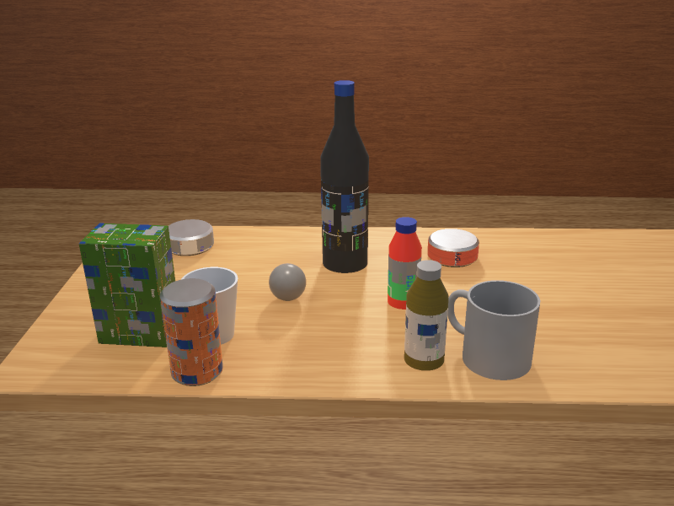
Straight-line distance, the can at pixel (190, 237) to the mug at pixel (494, 333): 56.7 cm.
Between the mug at pixel (494, 333) and the can at pixel (190, 237), the greater distance from the camera belongs to the can.
From the camera's viewpoint, the closer of the box at pixel (128, 282) and the bottle at pixel (345, 189) is the box.
Of the spot at (637, 231) and the spot at (107, 276), the more remote from the camera is the spot at (637, 231).
The real-world distance between the bottle at pixel (345, 189) and the box at pixel (128, 282) is approximately 35.4 cm.
